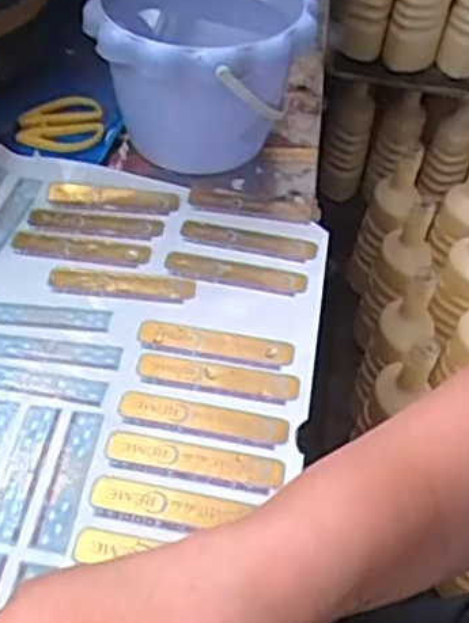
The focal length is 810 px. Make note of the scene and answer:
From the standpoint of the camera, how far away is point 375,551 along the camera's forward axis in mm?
266

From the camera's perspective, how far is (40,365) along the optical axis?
1.521 ft

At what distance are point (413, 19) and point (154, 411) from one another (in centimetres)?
97.7

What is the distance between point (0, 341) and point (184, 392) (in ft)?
0.376

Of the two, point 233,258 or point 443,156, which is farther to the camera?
point 443,156

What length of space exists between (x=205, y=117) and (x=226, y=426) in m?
0.220

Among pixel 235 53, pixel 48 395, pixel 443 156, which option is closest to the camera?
pixel 48 395

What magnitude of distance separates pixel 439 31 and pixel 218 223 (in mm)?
865

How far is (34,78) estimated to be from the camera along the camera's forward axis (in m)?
0.669

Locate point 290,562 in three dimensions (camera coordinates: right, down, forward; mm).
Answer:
(17, 78, 252)

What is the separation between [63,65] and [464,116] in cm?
84.5

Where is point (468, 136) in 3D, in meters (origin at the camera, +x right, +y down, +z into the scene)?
(0.398, -0.299, 1.402)

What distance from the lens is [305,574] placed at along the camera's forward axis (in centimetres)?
25.1

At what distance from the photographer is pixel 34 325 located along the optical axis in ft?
1.588

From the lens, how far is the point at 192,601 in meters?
0.241

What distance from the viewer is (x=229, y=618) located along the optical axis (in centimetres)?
23.9

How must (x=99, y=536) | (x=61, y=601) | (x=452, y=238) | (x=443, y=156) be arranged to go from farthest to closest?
(x=443, y=156) > (x=452, y=238) > (x=99, y=536) > (x=61, y=601)

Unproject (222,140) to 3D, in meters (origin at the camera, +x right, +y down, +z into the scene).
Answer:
(-0.009, -0.119, 0.565)

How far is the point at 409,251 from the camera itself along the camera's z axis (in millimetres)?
1088

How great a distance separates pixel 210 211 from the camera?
1.869 feet

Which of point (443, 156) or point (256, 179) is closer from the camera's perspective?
point (256, 179)

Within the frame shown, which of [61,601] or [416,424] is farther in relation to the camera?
[416,424]

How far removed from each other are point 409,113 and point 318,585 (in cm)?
121.0
